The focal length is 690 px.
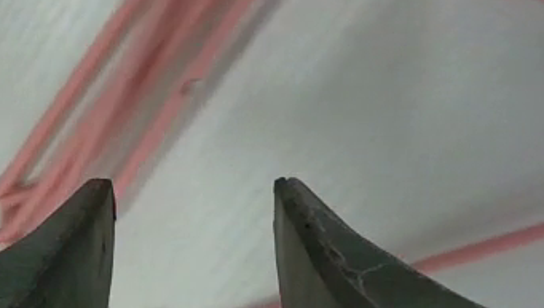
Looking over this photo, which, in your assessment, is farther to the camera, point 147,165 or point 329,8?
point 147,165

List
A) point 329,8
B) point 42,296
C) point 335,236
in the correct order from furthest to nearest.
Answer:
1. point 329,8
2. point 335,236
3. point 42,296

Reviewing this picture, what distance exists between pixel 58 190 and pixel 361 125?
0.092 metres

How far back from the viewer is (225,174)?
19.8 cm

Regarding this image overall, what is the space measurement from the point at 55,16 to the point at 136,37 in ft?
0.079

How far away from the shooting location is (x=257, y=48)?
18.3 cm

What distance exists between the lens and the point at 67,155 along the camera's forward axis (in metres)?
0.200

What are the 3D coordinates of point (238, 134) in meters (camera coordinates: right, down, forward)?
(-0.010, -0.006, 0.192)

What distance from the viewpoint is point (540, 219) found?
19.2cm

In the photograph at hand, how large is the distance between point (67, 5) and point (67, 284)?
112mm

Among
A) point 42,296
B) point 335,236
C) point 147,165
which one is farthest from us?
point 147,165

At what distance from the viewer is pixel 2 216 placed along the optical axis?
210 mm

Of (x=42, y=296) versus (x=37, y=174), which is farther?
(x=37, y=174)

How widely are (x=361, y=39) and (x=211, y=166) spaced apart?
55 millimetres

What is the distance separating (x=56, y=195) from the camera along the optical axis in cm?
20.5

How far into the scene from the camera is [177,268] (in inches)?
8.32

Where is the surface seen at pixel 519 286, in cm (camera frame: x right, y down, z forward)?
(6.7, 3.6, 20.0)

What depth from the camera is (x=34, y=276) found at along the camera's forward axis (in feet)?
0.291

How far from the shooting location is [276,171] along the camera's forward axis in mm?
195

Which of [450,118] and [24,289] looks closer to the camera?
[24,289]

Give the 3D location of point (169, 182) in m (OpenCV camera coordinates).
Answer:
(-0.030, 0.008, 0.200)

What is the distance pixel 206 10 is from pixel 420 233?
0.085 m
